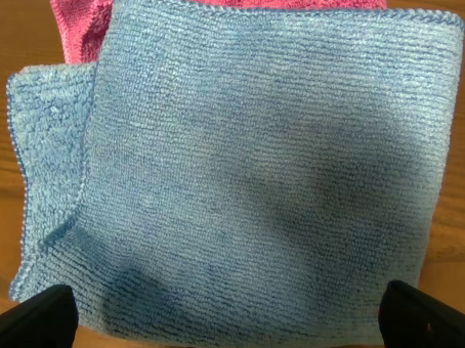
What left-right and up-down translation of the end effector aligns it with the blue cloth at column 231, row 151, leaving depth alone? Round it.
Right: 0 centimetres and up: 3 centimetres
